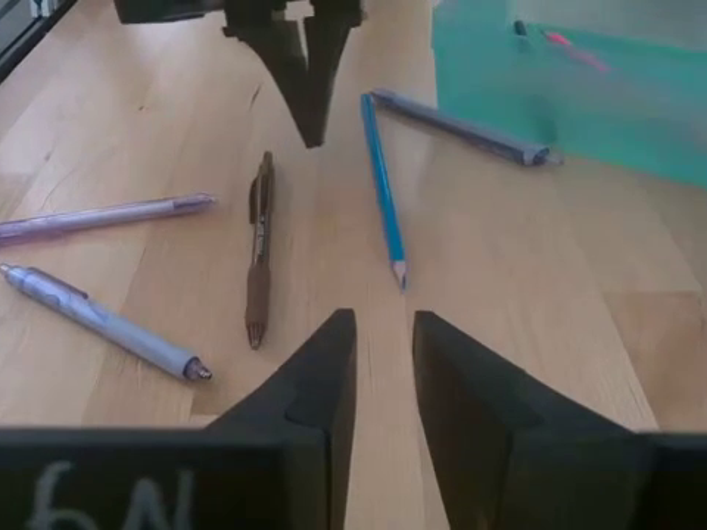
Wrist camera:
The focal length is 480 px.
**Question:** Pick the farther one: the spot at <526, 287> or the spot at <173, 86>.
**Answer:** the spot at <173, 86>

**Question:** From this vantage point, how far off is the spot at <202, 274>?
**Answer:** approximately 25.0 cm

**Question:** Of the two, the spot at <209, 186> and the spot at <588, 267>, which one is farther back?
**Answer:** the spot at <209, 186>

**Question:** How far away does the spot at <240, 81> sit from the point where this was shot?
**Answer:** approximately 38.5 cm

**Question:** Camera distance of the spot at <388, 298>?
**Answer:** approximately 23.5 cm

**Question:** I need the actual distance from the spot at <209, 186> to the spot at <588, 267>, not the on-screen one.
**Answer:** approximately 22.2 cm

